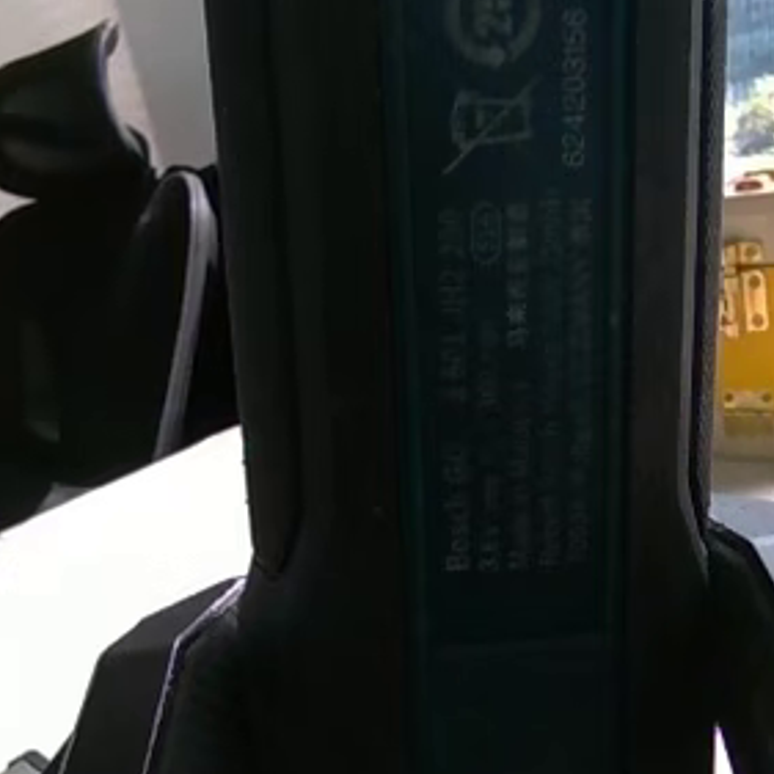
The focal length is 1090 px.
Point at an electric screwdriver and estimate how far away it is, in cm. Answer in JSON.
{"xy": [472, 150], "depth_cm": 6.3}
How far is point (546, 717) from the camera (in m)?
0.074
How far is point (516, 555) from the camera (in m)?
0.070
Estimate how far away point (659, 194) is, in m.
0.064
